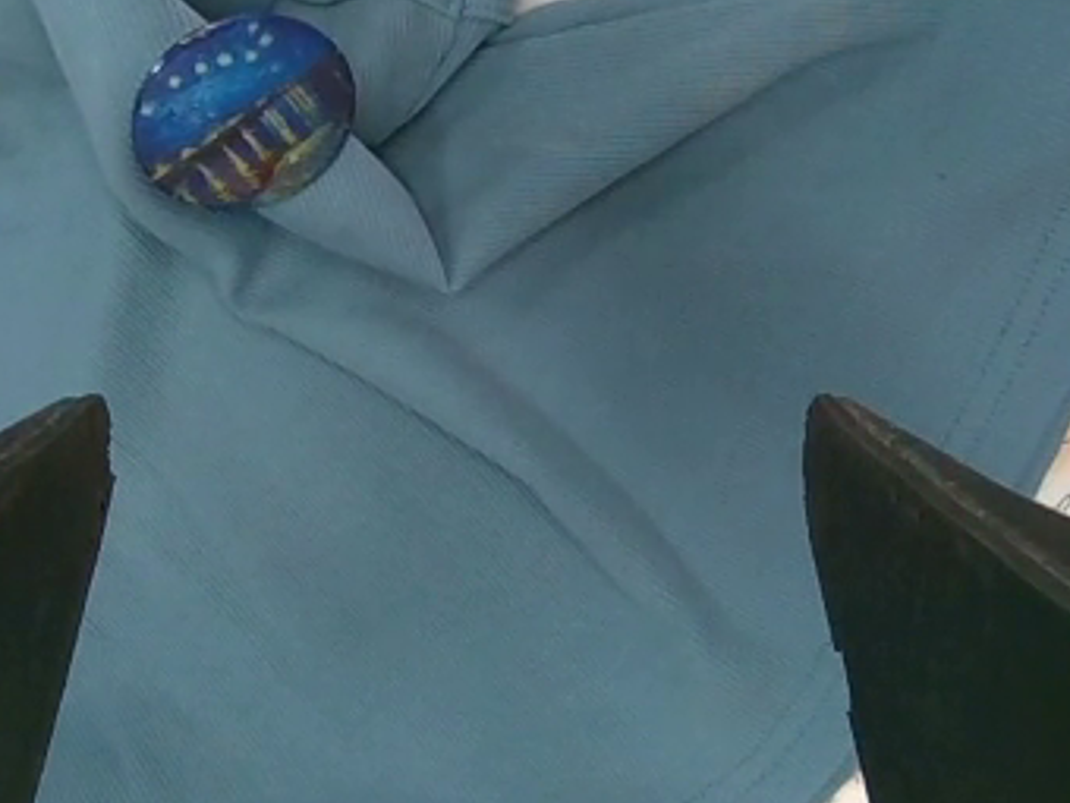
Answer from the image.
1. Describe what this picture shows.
A round, glossy badge with a painted night scene lies on rumpled blue fabric, with two dark gripper fingers at the sides of the view.
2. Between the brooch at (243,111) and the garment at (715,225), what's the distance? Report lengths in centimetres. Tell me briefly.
Between the brooch at (243,111) and the garment at (715,225), the distance is 11.2 cm.
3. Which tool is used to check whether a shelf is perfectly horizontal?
A spirit level
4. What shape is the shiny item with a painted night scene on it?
Round
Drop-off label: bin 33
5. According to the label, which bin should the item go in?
The item should go in bin 33.
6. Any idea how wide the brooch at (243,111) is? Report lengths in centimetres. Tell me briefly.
The breadth of the brooch at (243,111) is about 4.3 cm.
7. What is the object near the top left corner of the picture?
A round picture badge
